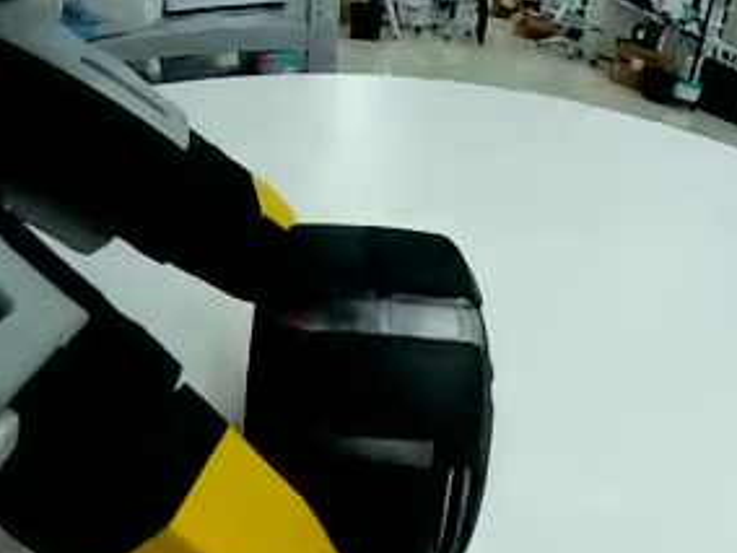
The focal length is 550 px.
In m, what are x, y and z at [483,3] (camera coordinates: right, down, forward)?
(0.901, -2.219, 3.941)

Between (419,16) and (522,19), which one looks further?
(522,19)

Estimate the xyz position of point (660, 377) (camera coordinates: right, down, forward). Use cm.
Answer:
(12.5, 3.6, 21.0)

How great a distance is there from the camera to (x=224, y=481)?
2.47 inches

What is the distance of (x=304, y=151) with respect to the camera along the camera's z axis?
35.0cm

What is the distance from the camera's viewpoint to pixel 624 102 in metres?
3.414

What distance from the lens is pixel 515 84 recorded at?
3.193m

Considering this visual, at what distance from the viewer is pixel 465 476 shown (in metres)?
0.084

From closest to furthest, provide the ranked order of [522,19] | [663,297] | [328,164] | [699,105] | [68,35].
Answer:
1. [68,35]
2. [663,297]
3. [328,164]
4. [699,105]
5. [522,19]

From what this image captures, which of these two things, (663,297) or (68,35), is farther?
(663,297)

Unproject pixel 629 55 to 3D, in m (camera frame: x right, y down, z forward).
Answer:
(2.033, -1.897, 3.835)

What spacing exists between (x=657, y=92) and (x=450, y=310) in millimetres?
4550

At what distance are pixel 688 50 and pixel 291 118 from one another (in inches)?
185.38

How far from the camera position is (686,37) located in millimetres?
3754

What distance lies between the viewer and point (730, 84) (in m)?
3.772

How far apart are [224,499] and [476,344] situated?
0.050 meters

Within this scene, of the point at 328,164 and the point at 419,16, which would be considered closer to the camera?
the point at 328,164

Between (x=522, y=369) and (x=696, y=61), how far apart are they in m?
4.833

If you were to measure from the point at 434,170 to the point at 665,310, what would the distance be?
0.160 m

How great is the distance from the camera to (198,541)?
0.178 feet

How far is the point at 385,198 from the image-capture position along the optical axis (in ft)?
0.992

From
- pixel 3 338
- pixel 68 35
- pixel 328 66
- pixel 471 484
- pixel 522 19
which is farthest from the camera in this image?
pixel 522 19

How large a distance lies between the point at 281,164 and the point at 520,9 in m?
5.050
